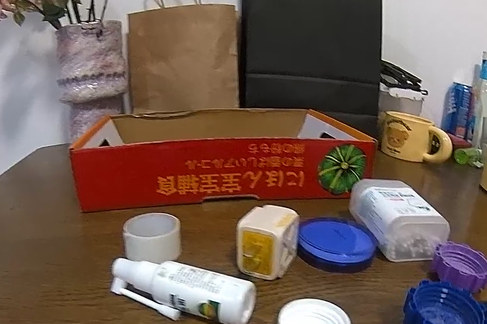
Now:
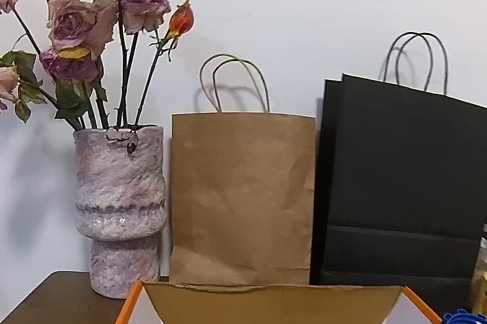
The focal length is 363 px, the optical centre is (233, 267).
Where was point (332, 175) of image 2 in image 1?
[247, 38]
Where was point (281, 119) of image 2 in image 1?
[209, 8]
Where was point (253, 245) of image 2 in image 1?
[193, 97]
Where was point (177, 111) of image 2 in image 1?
[131, 11]
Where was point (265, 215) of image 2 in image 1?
[201, 74]
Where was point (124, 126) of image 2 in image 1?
[93, 20]
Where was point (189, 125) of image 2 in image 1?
[140, 20]
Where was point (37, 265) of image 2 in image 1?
[24, 149]
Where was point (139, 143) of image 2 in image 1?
[104, 30]
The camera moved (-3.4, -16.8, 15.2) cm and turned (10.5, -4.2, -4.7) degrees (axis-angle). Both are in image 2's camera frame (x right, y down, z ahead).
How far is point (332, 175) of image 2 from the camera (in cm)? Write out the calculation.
Same point in image 1: (247, 38)
Lens distortion: too large to triangulate
Estimated depth ≈ 44.0 cm
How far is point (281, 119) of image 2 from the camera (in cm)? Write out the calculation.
Same point in image 1: (209, 8)
Lens distortion: too large to triangulate
Estimated depth ≈ 46.3 cm
